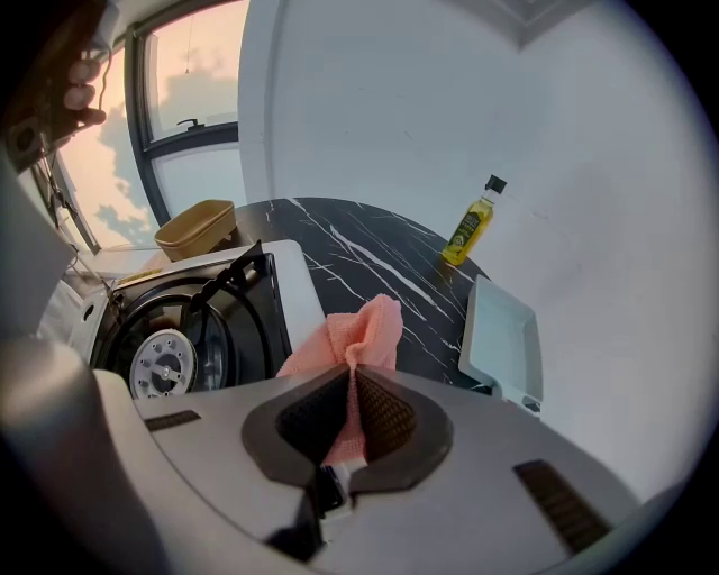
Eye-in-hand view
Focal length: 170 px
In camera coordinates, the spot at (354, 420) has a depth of 95 mm.
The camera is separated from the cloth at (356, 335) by 115 mm.
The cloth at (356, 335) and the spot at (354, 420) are 59 mm apart.
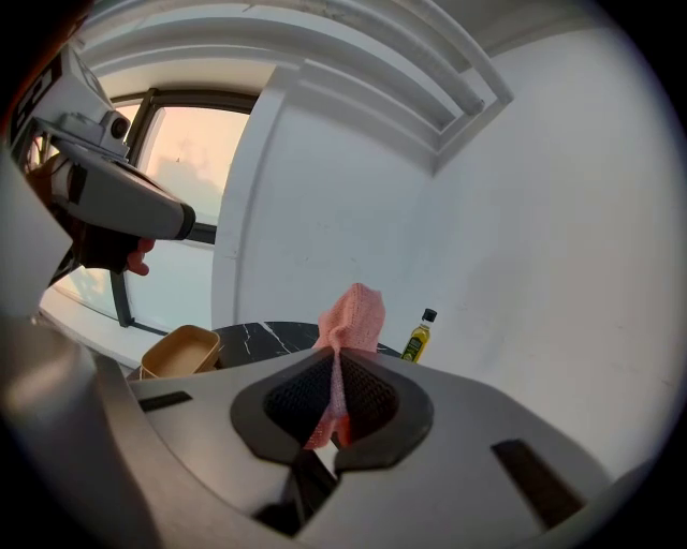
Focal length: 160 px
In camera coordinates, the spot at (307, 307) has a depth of 823 mm.
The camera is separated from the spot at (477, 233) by 608 mm.
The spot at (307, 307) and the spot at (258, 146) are 778 mm apart.
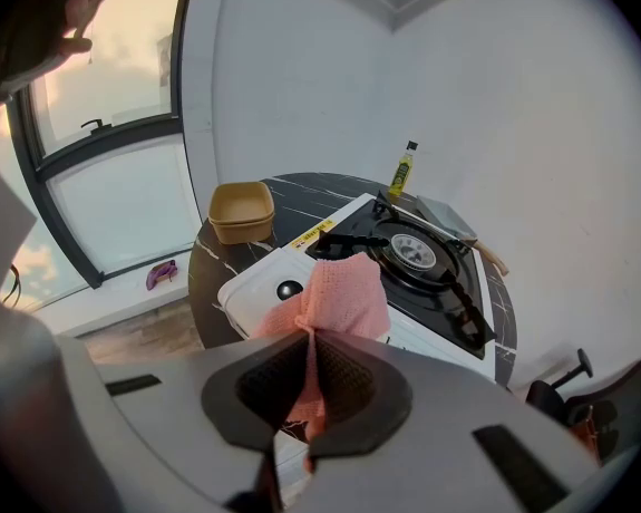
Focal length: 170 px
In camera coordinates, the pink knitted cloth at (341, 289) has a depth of 110 mm.
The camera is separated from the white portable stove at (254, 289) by 135 mm.
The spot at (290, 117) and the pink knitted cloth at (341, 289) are 856 mm apart.
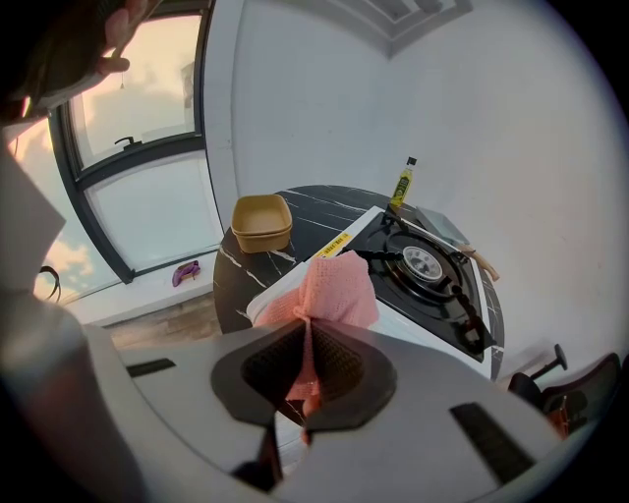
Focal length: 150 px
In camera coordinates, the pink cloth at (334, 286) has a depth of 109 mm.
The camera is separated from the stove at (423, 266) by 195 mm.
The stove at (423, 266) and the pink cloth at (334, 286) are 174 mm apart.
